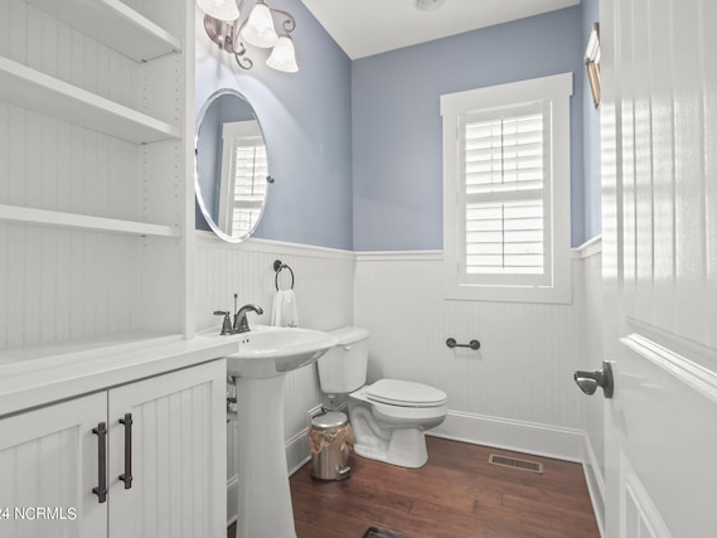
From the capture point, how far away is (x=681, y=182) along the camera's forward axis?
0.39m

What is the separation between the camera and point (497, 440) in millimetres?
2419

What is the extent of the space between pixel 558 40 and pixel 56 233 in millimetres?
2818

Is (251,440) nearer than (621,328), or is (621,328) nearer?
(621,328)

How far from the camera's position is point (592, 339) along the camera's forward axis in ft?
6.00

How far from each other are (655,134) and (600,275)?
4.61ft

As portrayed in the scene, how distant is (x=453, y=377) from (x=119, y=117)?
2.31m

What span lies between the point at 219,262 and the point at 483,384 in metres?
1.84

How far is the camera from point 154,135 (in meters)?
1.21

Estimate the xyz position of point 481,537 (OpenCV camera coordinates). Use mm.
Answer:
(529, 1146, 1579)

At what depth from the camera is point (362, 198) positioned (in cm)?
291

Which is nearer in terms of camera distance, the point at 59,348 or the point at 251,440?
the point at 59,348

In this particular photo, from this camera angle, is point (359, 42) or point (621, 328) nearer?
point (621, 328)

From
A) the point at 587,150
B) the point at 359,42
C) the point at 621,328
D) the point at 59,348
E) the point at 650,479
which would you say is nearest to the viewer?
the point at 650,479

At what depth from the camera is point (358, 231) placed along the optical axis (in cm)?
292

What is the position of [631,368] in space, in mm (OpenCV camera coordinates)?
(412, 150, 551)

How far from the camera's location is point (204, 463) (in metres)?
1.08

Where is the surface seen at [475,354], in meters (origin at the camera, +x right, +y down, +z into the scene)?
(0.79, 0.58, 2.50)

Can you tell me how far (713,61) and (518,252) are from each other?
223 centimetres

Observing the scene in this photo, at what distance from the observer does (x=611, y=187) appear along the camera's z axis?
68 centimetres

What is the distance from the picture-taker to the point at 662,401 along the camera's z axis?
17.3 inches

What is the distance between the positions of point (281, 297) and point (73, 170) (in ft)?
3.39

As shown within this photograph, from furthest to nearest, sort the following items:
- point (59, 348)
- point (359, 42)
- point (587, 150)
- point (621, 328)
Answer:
point (359, 42)
point (587, 150)
point (59, 348)
point (621, 328)
